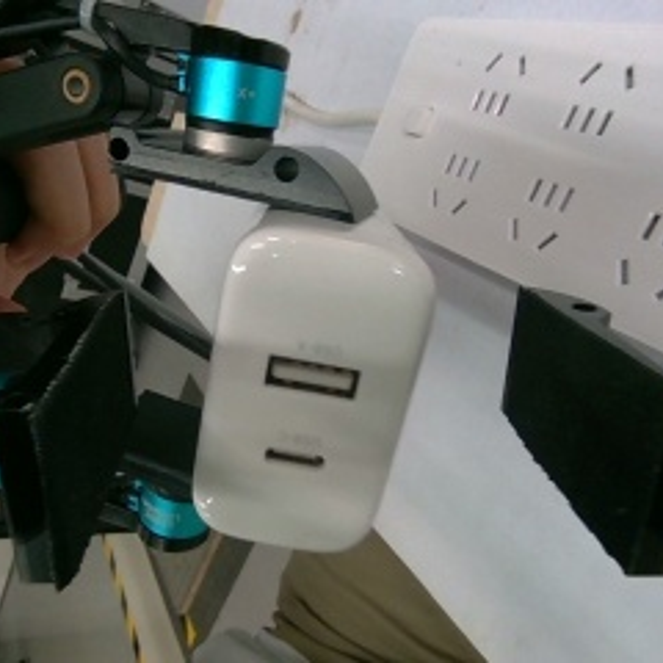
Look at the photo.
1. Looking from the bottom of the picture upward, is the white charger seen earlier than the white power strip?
Yes.
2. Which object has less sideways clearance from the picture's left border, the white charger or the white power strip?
The white charger.
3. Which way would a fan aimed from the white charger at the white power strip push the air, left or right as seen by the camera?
Right.
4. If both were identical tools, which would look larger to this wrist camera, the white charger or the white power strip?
The white charger.
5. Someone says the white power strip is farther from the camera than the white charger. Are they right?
Yes.
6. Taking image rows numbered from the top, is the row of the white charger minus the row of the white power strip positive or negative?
Positive.
